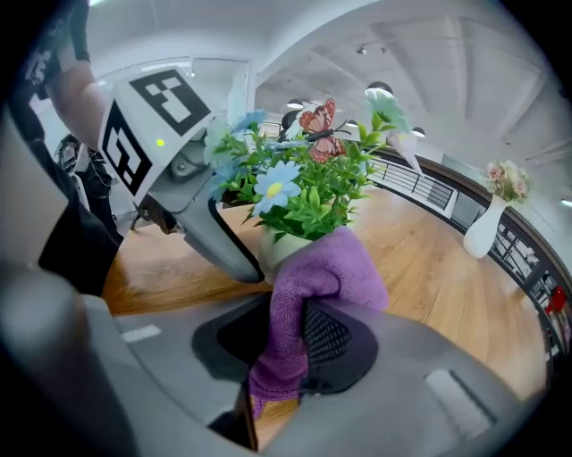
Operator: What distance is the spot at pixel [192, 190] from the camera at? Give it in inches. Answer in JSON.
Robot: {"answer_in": 3.6}
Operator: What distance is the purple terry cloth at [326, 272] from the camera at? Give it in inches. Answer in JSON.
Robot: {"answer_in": 3.6}
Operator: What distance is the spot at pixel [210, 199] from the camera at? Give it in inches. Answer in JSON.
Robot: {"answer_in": 4.0}
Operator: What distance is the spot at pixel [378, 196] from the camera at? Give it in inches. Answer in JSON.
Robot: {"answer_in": 19.6}
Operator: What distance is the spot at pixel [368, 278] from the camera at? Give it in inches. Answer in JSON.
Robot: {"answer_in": 3.6}
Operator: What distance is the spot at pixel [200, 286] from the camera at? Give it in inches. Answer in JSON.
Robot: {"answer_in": 5.5}
